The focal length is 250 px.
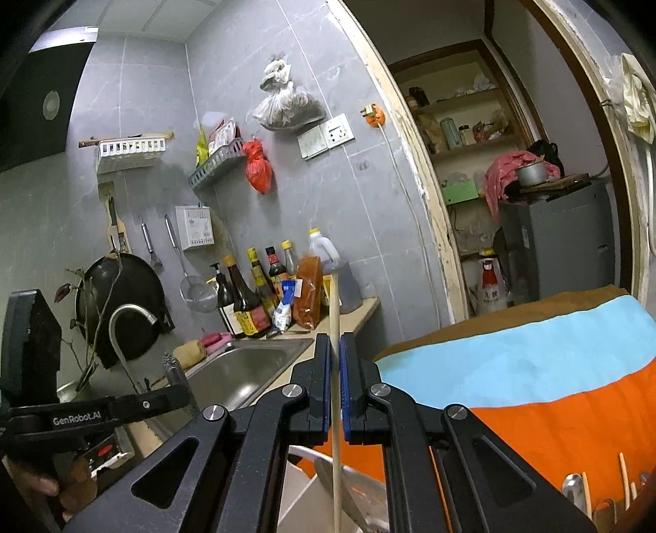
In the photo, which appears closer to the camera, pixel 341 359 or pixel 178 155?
pixel 341 359

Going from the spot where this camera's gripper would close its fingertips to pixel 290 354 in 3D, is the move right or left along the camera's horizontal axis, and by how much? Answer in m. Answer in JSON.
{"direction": "left", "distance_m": 0.094}

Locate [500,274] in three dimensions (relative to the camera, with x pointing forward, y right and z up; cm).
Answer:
(135.3, 110.1, 1.3)

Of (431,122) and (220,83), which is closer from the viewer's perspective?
(220,83)

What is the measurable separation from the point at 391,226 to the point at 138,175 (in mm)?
870

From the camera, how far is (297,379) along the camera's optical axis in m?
0.09

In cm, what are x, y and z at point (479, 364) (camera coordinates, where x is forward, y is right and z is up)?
(28.4, 20.3, -12.0)

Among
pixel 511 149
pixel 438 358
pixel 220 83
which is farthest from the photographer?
pixel 511 149

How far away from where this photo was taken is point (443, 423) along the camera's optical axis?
0.202 ft

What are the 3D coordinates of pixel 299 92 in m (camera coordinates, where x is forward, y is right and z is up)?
(0.573, -0.084, 0.522)

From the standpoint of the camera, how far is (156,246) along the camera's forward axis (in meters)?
0.69

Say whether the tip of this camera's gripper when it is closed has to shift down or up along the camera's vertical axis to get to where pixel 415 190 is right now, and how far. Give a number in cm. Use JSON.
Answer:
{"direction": "up", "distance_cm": 26.1}

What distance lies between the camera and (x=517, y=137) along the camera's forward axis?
125.2 cm

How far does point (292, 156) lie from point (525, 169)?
1.14m

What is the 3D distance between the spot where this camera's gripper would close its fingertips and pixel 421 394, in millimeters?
224

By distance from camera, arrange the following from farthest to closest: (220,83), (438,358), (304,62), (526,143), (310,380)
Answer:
(526,143)
(220,83)
(304,62)
(438,358)
(310,380)

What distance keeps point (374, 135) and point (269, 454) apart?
2.325 feet

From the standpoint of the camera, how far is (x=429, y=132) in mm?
1546

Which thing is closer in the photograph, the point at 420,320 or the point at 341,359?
the point at 341,359

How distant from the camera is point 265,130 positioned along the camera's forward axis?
740 millimetres

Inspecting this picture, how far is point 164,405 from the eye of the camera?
0.436ft

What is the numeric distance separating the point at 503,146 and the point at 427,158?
4.748ft

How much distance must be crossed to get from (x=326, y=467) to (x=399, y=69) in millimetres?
2207

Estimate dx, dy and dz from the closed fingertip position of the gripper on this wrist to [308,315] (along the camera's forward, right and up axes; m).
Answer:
(0.558, -0.058, -0.069)

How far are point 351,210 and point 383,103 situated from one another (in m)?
0.33

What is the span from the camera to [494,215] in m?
1.44

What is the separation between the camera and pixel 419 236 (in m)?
0.64
